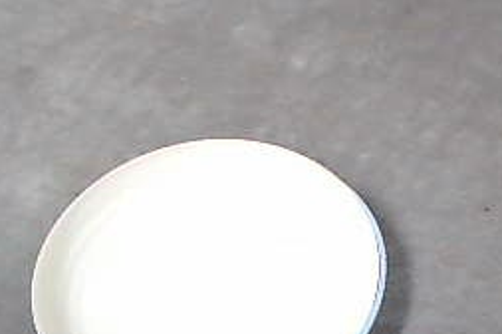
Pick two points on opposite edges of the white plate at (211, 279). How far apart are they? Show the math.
True size ≈ 21.2 cm
Edge pixels: (32, 285), (383, 285)
Size in pixels = 383 − 32 = 351 px
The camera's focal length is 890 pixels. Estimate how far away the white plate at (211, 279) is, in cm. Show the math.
Depth = focal length × true size / size in pixels = 890 × 21.2 / 351 = 53.8 cm
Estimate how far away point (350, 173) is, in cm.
57.9
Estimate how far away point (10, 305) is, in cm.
56.9
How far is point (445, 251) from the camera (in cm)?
52.6
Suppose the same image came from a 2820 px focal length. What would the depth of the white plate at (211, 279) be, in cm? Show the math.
Depth = focal length × true size / size in pixels = 2820 × 21.2 / 351 = 170.3 cm
